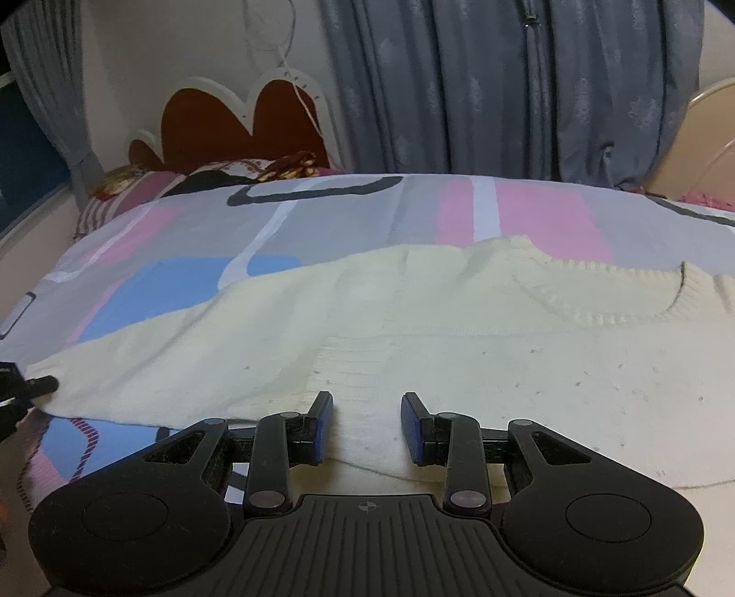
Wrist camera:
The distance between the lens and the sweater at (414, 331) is 0.21 m.
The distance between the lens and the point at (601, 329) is 0.18 m.
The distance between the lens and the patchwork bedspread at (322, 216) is 0.35 m.
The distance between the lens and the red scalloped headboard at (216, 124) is 1.27 m.
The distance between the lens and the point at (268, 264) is 0.31 m.
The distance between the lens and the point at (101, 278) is 0.37 m.
